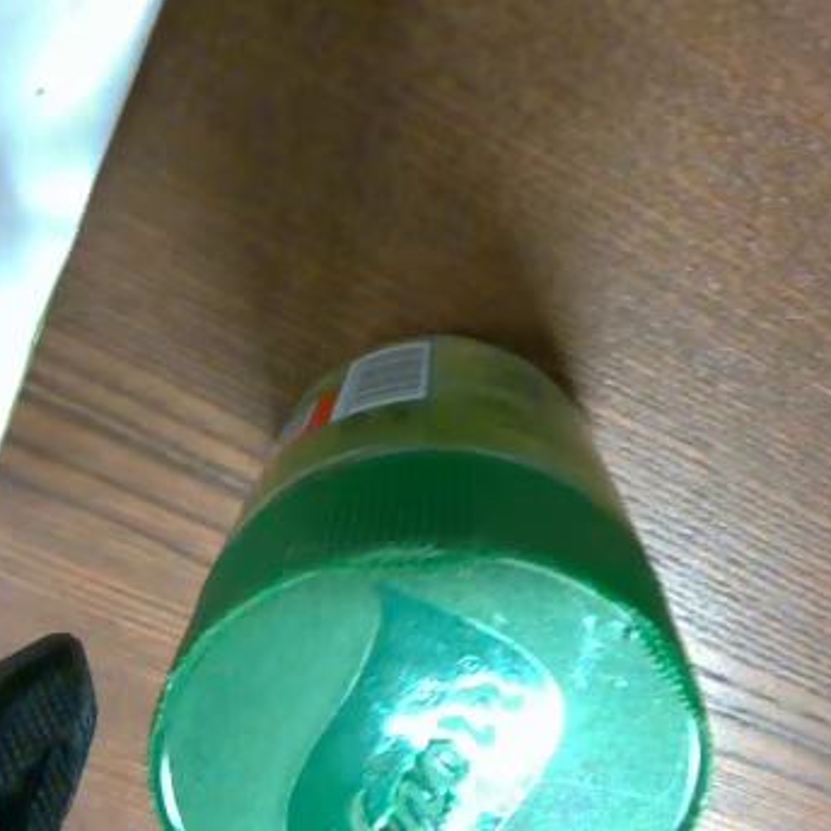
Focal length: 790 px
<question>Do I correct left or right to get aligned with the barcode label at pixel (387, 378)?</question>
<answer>Left.</answer>
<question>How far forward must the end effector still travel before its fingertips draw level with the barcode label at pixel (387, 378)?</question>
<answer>4.9 cm.</answer>
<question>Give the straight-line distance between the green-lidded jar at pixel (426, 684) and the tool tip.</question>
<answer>1.2 cm.</answer>
